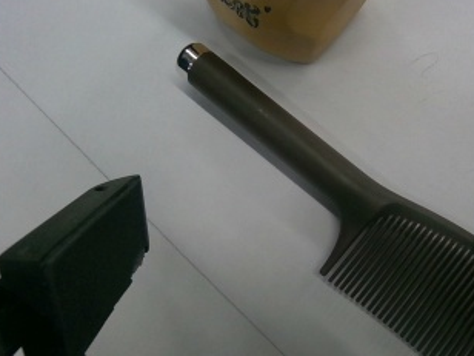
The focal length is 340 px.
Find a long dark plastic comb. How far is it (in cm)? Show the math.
Pixel: (403, 265)
Edges: (321, 273), (387, 190)
Size in the image = √((387 − 321)² + (273 − 190)²) = 106 px
Physical size ≈ 4.4 cm
Distance = focal length × physical size ÷ size in the image = 340 × 4.4 ÷ 106 = 14.1 cm
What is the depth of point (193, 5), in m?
0.188
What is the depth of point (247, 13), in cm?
14.4
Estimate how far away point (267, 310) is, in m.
0.143
